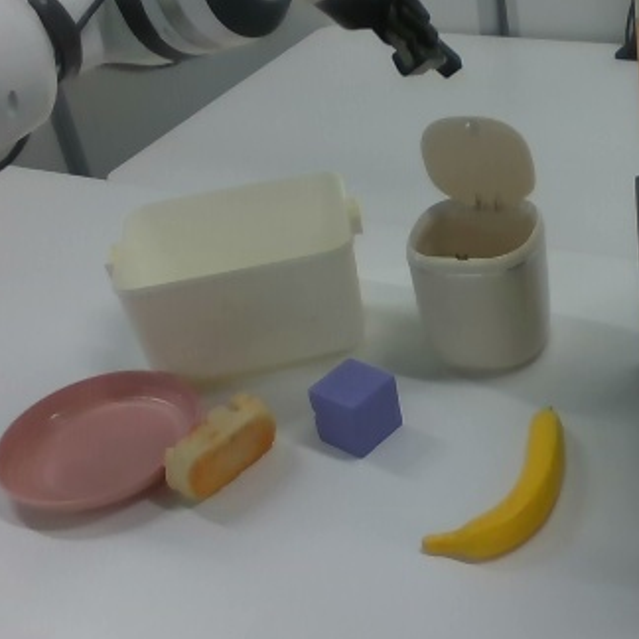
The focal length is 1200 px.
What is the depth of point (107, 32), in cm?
90.8
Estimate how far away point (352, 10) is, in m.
1.009
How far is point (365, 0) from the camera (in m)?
1.004
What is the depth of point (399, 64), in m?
1.044
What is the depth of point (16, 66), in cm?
69.7
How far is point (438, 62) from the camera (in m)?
1.113
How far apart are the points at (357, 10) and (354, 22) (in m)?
0.016
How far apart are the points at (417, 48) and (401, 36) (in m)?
0.019
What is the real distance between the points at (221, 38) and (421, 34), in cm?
24.1
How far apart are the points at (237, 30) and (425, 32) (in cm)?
24.3
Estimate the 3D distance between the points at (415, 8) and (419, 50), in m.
0.063
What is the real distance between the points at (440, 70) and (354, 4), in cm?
14.0
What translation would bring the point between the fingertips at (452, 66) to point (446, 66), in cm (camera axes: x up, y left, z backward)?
-0.4, 0.5, 2.1
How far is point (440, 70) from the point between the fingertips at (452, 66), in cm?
2.3
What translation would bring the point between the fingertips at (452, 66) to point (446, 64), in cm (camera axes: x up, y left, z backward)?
-0.3, 0.5, 2.3
